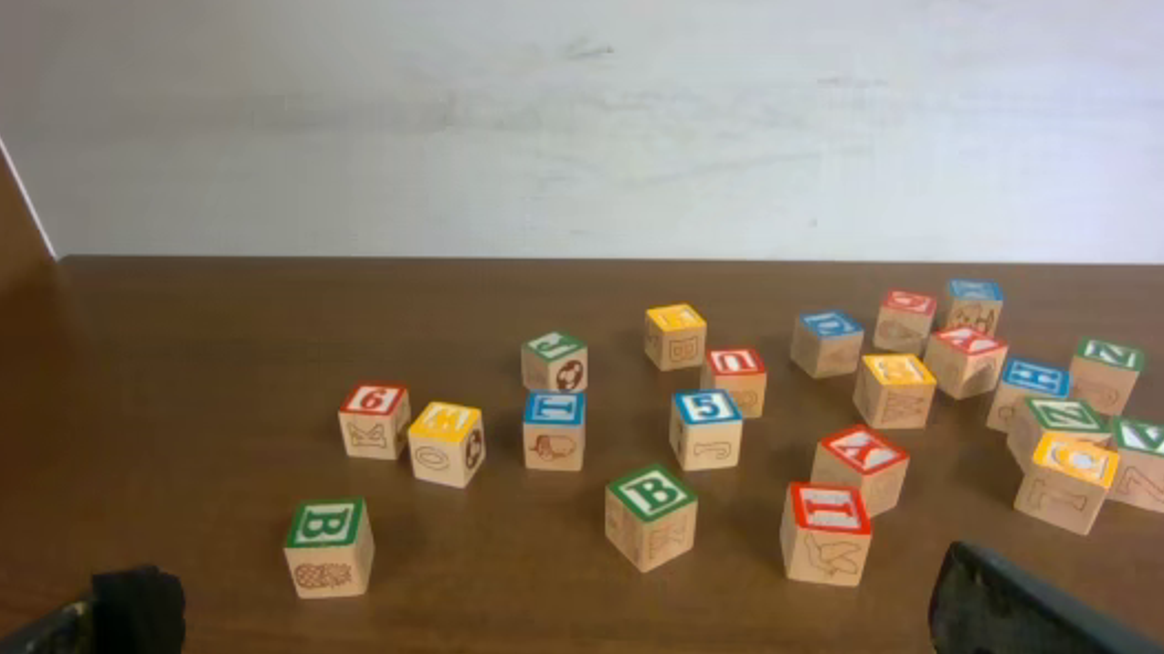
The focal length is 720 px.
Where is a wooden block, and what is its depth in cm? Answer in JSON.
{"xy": [827, 529], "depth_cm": 29.8}
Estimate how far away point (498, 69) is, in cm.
55.7
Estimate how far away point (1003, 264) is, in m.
0.585
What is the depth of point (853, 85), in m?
0.531
